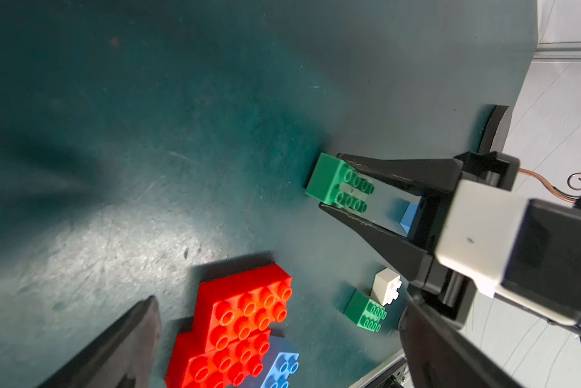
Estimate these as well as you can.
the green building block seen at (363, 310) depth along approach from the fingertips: 13.5 centimetres
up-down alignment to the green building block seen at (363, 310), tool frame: down: 17.5 centimetres
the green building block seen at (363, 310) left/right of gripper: right
